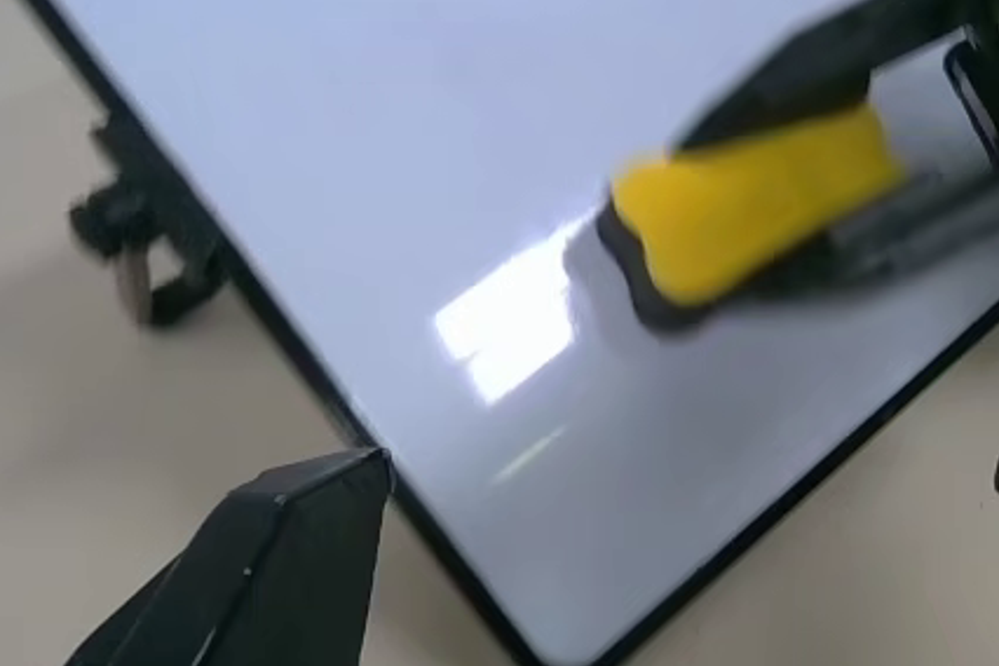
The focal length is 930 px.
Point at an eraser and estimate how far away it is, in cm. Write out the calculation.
Location: (756, 212)
Endpoints: (620, 266), (883, 135)
Size in pixels = √((883 − 620)² + (266 − 135)²) = 294 px
Real size ≈ 6.0 cm
Depth = focal length × real size / size in pixels = 930 × 6.0 / 294 = 19.0 cm
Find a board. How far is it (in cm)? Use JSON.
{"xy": [343, 97], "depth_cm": 18.7}
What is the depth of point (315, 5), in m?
0.188
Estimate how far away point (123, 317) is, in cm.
24.0
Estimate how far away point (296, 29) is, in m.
0.186
